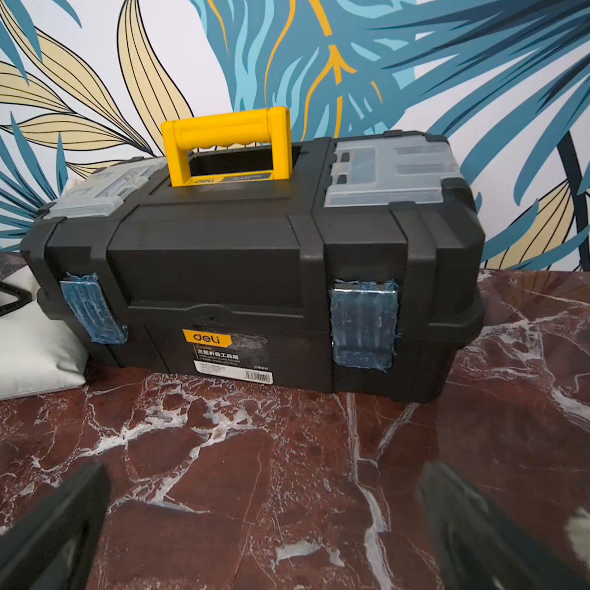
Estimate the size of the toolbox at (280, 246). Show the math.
Actual span ~ 38.6 cm
Endpoints: (38, 216), (477, 271)
Span in pixels = sqrt((477 - 38)**2 + (271 - 216)**2) = 442 px
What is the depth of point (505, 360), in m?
0.334
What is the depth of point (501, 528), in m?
0.068
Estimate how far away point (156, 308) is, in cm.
30.4
